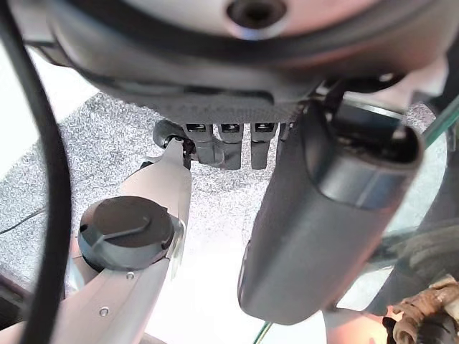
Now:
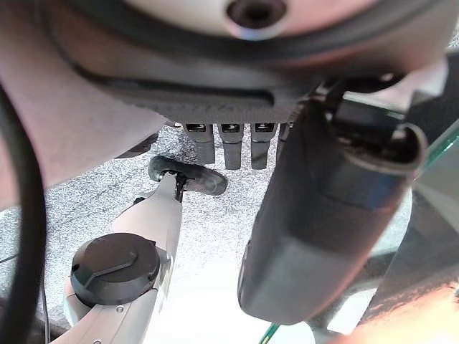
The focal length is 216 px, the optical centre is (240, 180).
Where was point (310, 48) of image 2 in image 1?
on the gripper
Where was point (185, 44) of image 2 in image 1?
on the gripper
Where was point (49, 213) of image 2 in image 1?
hidden
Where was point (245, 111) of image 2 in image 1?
on the gripper
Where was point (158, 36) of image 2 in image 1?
on the gripper
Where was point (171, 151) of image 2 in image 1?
hidden
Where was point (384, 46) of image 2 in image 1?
on the gripper
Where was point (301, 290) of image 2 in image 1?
on the gripper
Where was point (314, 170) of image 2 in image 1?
on the gripper
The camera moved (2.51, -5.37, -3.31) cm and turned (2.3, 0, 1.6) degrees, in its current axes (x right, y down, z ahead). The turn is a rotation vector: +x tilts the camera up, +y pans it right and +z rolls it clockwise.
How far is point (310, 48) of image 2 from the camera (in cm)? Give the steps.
Same point in image 1: it moves with the camera, so can't triangulate
Depth ≈ 4.3 cm
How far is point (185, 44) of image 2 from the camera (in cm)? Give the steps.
Same point in image 1: it moves with the camera, so can't triangulate
Depth ≈ 4.4 cm
